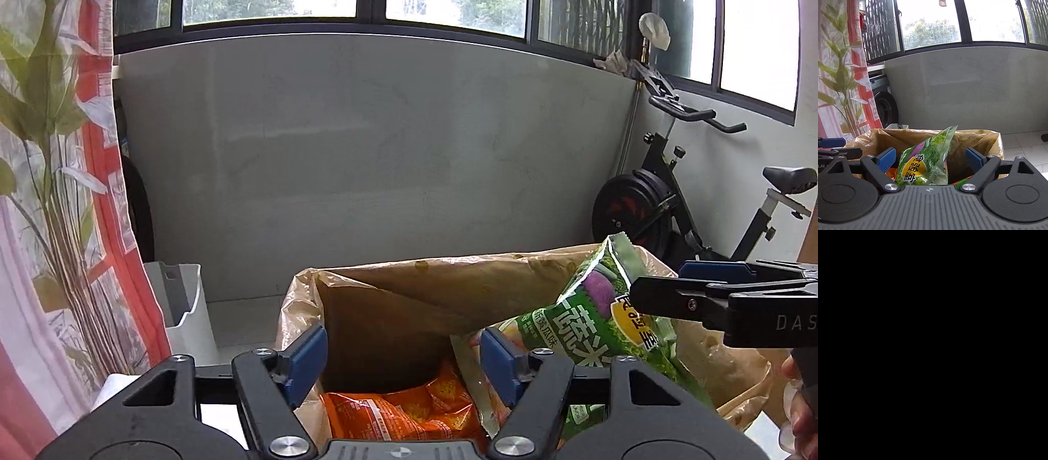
Point (874, 123) is at a depth of 77 cm.
Along the depth axis, point (942, 79) lies beyond point (848, 115) by 72 cm.
Out of point (981, 57) and point (968, 109), closest to the camera is point (981, 57).
Seen from the camera, point (868, 54) lies at a depth of 151 cm.
